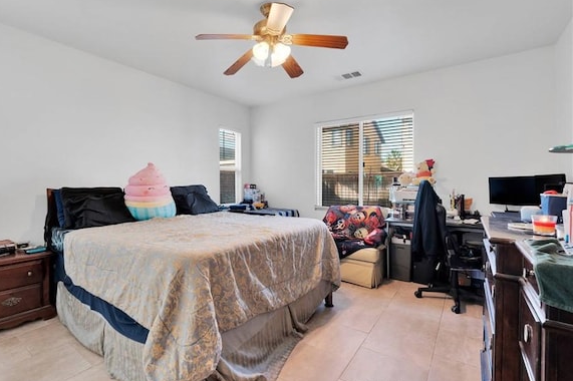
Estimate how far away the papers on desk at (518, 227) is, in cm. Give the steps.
Endpoints: (507, 226), (532, 227)
Real size ≈ 12.8 cm
Size in pixels = √((532 − 507)² + (227 − 226)²) = 25 px
Focal length ≈ 290 px
Distance = focal length × real size ÷ size in pixels = 290 × 12.8 ÷ 25 = 148.5 cm
